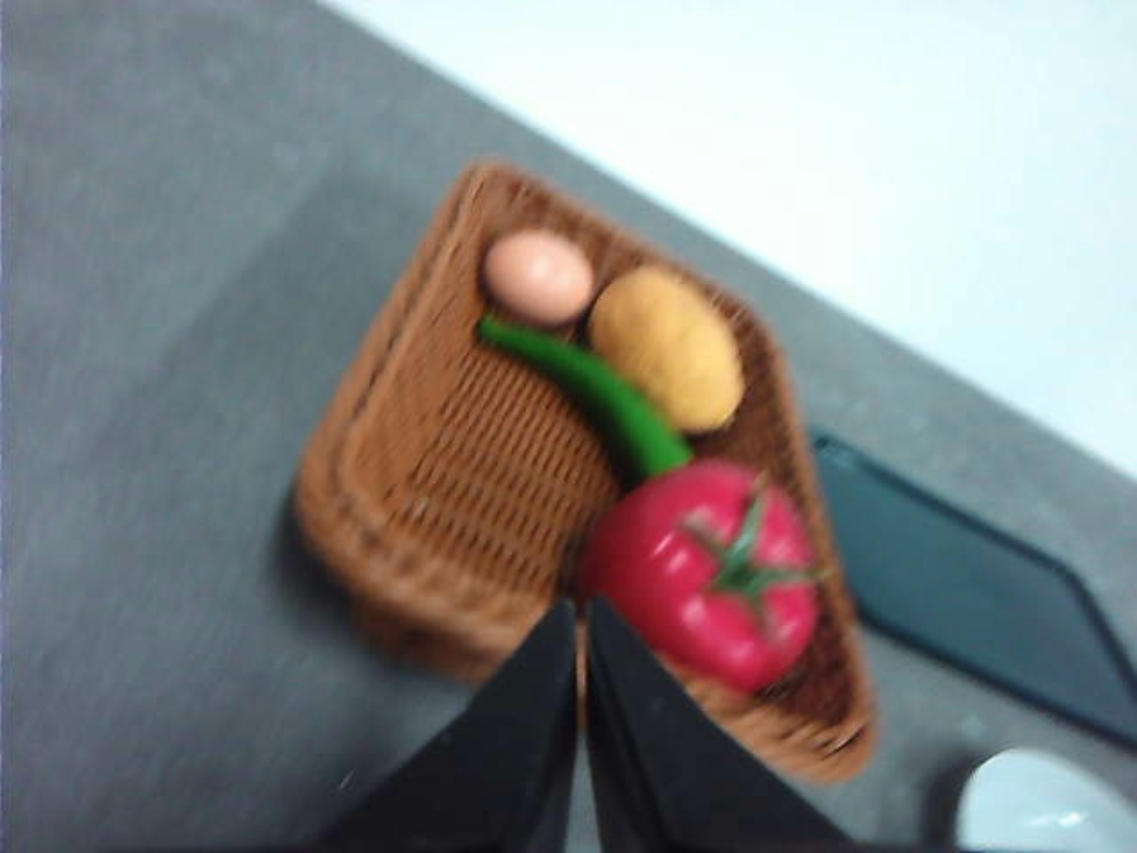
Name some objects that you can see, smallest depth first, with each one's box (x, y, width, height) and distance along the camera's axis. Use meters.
red tomato: [579, 460, 238, 231], 0.251 m
brown wicker basket: [297, 163, 579, 619], 0.310 m
green chili pepper: [478, 315, 215, 167], 0.354 m
white bowl: [956, 748, 181, 105], 0.365 m
yellow potato: [588, 267, 156, 165], 0.393 m
brown egg: [483, 229, 112, 98], 0.406 m

